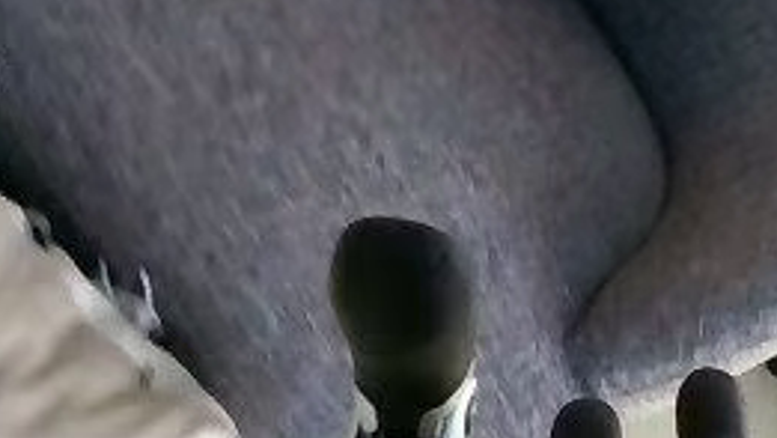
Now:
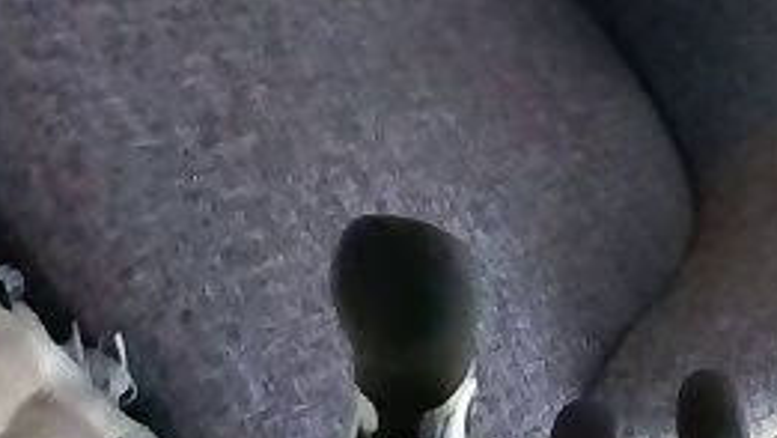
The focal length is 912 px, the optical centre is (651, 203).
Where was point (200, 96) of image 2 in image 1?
[214, 58]
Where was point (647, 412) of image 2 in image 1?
[628, 354]
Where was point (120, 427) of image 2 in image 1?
[149, 355]
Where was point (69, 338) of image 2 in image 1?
[99, 276]
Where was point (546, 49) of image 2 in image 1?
[526, 18]
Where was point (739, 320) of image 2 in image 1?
[709, 268]
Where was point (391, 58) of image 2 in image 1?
[383, 24]
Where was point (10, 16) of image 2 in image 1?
out of view
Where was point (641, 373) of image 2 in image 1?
[620, 316]
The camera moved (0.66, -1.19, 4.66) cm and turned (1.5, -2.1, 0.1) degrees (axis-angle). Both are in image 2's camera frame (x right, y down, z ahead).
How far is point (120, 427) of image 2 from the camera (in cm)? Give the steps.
In image 1: (149, 355)
Lens distortion: small
With the camera's turn undone = (149, 355) rotated by (-1.5, 2.1, -0.1) degrees = (190, 377)
Shift in x = 190 - 120 = 70 px
Pixels from centre = 190 - 651 = -461 px
Depth = (focal length * move right - pixels from centre * move ahead) / shift = (912 * 0.66 - (-461) * 4.66) / 70 = (601.92 - (-2148.26)) / 70 = 2750.18 / 70 = 39.3 cm
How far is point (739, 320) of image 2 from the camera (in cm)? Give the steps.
In image 1: (709, 268)
Lens distortion: small
With the camera's turn undone = (709, 268) rotated by (-1.5, 2.1, -0.1) degrees = (743, 292)
Shift in y = 292 - 320 = -28 px
Pixels from centre = 292 - 203 = 89 px
Depth = (focal length * move down - pixels from centre * move ahead) / shift = (912 * (-1.19) - 89 * 4.66) / (-28) = (-1085.28 - 414.74) / (-28) = -1500.02 / (-28) = 53.6 cm
